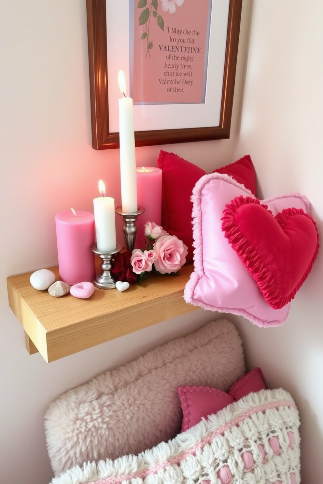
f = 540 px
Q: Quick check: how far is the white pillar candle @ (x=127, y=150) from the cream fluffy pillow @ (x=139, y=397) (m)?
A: 0.520
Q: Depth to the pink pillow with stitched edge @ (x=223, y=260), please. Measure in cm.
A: 91.5
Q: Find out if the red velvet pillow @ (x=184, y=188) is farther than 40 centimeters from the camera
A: yes
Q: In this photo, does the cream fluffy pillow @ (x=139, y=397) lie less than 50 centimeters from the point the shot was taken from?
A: no
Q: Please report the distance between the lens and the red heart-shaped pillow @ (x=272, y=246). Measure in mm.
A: 908
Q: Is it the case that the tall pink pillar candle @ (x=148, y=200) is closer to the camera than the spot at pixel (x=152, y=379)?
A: yes
